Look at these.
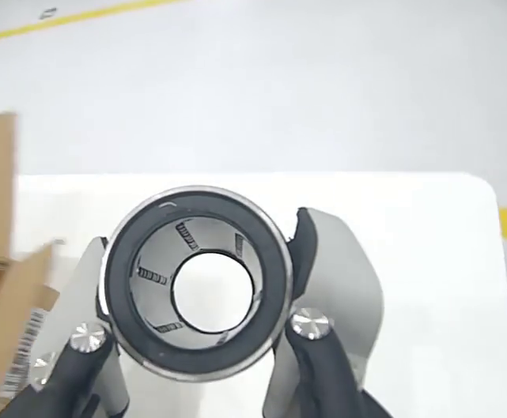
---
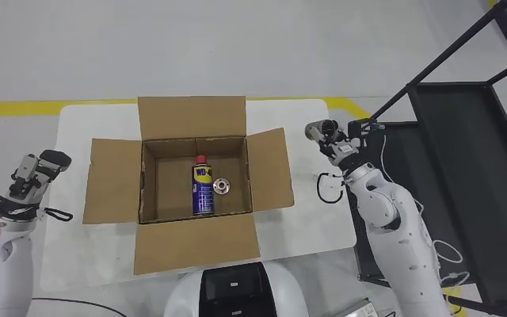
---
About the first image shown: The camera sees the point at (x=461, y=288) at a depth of 35.9 centimeters.
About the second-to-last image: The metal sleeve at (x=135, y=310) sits 9.9 centimeters from the camera.
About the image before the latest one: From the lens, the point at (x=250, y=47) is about 179.3 centimeters away.
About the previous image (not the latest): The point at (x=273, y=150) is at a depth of 140.5 centimeters.
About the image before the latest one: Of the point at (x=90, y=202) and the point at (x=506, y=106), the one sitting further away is the point at (x=506, y=106).
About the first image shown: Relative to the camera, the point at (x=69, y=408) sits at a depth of 6.8 centimeters.
